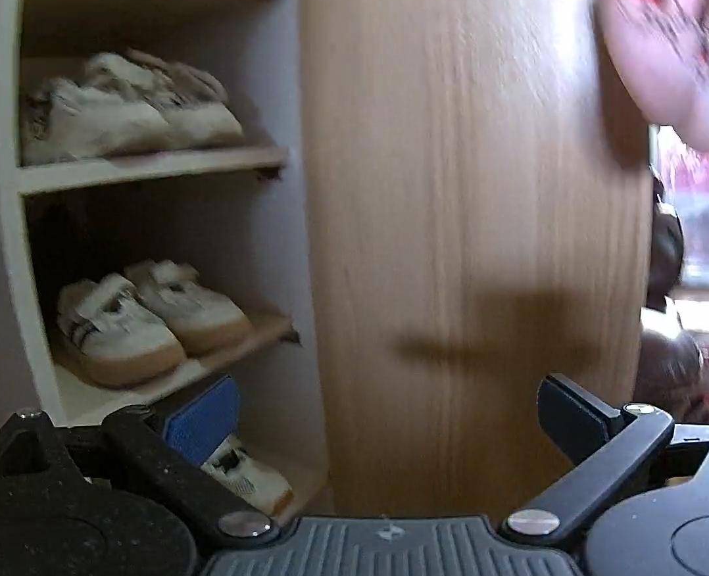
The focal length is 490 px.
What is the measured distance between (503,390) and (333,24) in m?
0.338

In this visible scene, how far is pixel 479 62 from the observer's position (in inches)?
12.78

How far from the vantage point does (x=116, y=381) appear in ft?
1.087

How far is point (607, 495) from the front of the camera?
64 millimetres

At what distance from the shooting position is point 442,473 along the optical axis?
1.453ft

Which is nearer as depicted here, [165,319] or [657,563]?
[657,563]

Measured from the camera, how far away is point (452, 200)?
366 millimetres

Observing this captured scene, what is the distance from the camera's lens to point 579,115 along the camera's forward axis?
302 mm

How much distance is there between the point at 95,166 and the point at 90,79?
87 mm

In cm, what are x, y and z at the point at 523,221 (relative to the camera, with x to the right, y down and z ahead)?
(12.3, -4.8, 34.4)

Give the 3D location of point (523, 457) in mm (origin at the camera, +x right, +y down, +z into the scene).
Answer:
(145, 151, 399)

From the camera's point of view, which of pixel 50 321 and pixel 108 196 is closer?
pixel 50 321

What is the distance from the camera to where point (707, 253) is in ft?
6.300

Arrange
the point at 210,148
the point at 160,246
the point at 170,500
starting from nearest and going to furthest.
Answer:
the point at 170,500 < the point at 210,148 < the point at 160,246

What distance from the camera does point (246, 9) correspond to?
411 mm

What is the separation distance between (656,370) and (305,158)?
360mm

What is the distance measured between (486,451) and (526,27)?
0.351 meters

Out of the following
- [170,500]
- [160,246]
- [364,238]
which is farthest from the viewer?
[160,246]

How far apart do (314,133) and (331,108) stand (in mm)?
27

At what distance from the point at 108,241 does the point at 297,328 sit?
1.087 feet

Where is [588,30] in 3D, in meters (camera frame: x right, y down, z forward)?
(0.160, -0.178, 0.280)

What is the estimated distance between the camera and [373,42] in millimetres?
359

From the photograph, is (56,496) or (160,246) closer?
(56,496)
